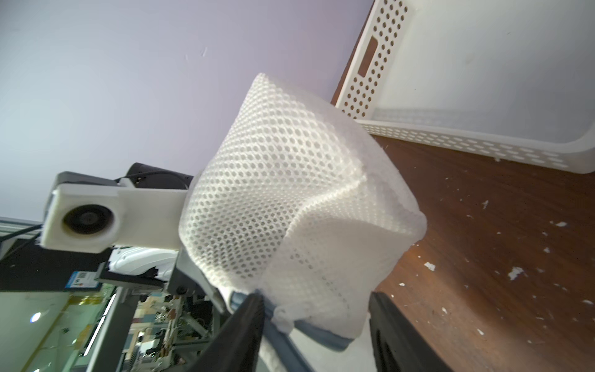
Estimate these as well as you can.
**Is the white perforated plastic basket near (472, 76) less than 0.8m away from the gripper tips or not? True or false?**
True.

